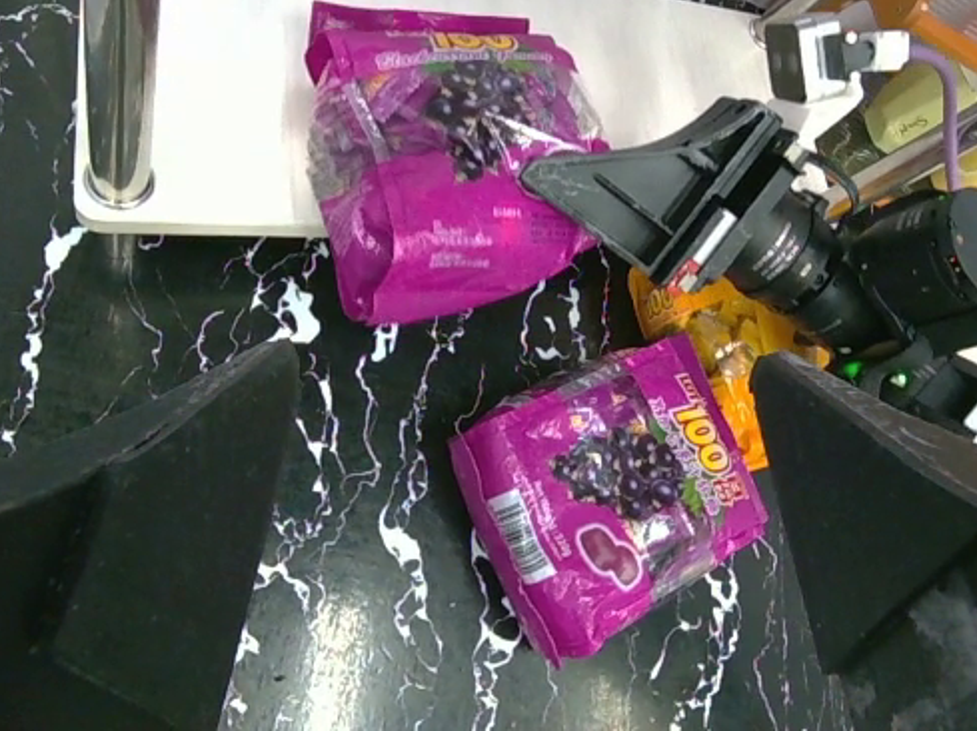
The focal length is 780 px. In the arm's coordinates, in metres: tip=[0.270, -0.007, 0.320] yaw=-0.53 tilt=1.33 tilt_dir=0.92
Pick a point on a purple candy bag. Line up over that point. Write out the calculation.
Purple candy bag: pixel (606, 482)
Where the gripper would land: (274, 519)
Error right in the image ≈ 0.163 m
Error up in the image ≈ 0.022 m
Image right, in the arm's axes = (cos(yaw), sin(yaw)) = (cos(-0.53), sin(-0.53)) = (0.863, -0.506)
Image up, in the arm's axes = (-sin(yaw), cos(yaw)) = (0.506, 0.863)
Move = error right × image right + error up × image up = 0.163 × (0.863, -0.506) + 0.022 × (0.506, 0.863) = (0.152, -0.063) m
Goal = tip + move = (0.270, -0.007) + (0.152, -0.063) = (0.422, -0.070) m
Length of the move = √(0.152² + (-0.063)²) = 0.165 m
Lined up before the move (within 0.02 m)? 0.165 ≥ 0.02, so no
